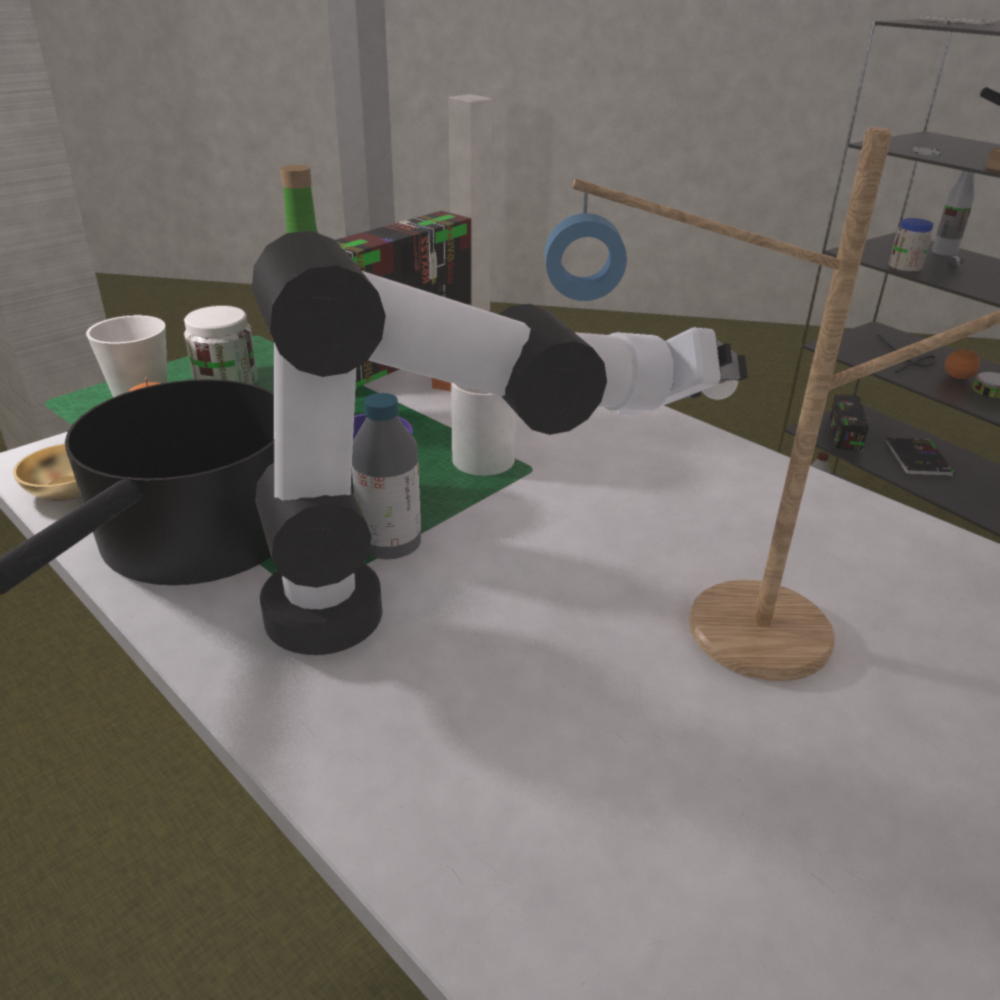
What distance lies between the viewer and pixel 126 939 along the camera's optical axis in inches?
56.18

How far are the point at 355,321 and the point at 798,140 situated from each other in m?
3.376

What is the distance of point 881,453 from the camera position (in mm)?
2319

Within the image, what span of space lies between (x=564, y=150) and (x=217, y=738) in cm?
339.3

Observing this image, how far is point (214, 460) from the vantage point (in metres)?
0.938

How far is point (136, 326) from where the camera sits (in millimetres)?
1093

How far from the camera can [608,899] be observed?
1.766ft

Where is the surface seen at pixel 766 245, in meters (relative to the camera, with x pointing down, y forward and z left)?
(-0.166, 0.562, -0.174)

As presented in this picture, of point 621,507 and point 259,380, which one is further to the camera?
point 259,380

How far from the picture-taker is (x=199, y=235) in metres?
4.041

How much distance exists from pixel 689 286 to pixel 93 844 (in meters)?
3.146

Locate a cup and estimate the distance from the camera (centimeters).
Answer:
(131, 355), 103.0 centimeters

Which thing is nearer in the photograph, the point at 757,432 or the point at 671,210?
the point at 671,210

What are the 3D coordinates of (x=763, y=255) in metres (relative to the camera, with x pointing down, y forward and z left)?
(-1.043, 3.677, -1.124)

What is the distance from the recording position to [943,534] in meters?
0.881

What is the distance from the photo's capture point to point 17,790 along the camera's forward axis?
167.1 cm

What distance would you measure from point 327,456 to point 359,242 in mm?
537

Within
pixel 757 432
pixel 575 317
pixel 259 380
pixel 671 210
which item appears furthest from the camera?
pixel 575 317
